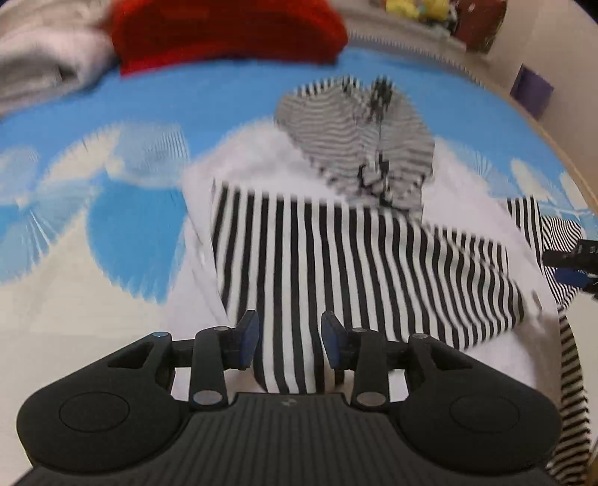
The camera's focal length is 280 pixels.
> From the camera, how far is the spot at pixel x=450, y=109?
610mm
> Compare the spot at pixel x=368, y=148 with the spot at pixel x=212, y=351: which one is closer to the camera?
the spot at pixel x=212, y=351
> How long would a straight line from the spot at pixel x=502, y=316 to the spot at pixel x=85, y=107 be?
840mm
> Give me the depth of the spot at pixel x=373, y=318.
251mm
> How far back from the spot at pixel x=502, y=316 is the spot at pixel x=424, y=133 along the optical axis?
125mm
